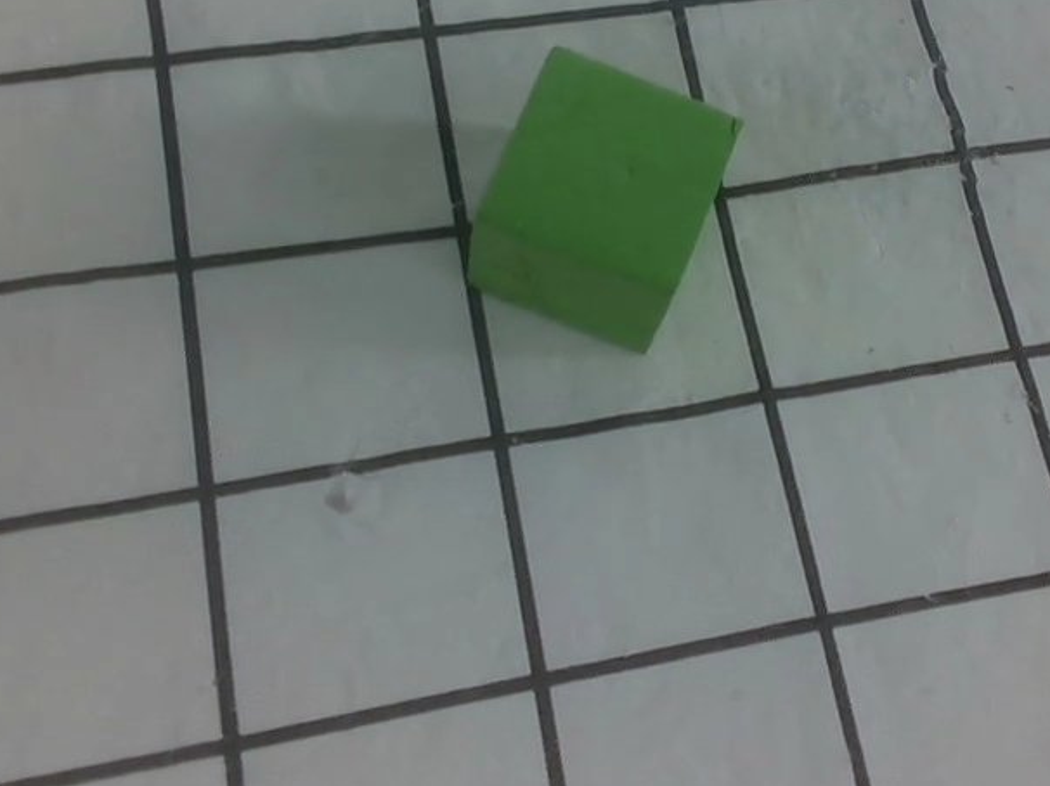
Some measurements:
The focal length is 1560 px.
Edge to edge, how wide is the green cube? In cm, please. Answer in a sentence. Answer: The real width of the green cube is roughly 3.5 cm.
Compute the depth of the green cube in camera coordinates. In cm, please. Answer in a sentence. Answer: Looking through the camera, the green cube is about 25.1 cm away.
